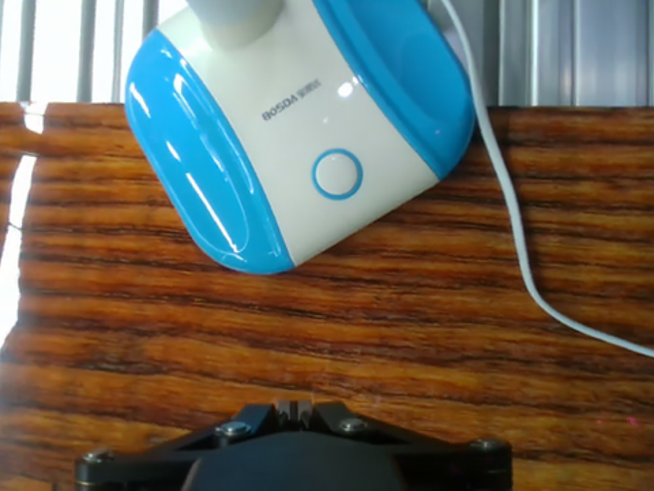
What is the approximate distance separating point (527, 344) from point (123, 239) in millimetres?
233

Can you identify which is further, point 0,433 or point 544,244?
point 0,433

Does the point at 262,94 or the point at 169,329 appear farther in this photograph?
the point at 169,329

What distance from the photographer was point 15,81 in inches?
14.58

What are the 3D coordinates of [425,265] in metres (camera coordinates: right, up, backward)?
(0.054, -0.011, -0.336)

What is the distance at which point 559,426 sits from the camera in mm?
325

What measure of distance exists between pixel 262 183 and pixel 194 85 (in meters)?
0.064

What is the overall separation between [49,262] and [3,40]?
14.1 cm

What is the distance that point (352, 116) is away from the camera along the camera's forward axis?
12.24 inches

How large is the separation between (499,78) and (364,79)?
0.261 feet

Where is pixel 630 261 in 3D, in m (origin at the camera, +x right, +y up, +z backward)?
(0.156, -0.008, -0.324)

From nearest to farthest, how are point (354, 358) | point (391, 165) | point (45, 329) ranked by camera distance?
1. point (391, 165)
2. point (354, 358)
3. point (45, 329)

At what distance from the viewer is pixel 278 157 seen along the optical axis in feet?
1.030

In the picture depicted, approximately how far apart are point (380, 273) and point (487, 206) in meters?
0.067

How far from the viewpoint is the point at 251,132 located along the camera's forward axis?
316 millimetres

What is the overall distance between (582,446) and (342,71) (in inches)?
8.96

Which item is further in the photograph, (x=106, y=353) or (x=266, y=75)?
(x=106, y=353)

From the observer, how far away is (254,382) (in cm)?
34.4

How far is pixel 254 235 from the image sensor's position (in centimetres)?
32.0

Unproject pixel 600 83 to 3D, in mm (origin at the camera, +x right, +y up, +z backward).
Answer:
(144, 85, -331)

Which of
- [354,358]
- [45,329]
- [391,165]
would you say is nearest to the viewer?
[391,165]

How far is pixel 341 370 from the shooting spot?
0.339 m

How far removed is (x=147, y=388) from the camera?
0.352 meters
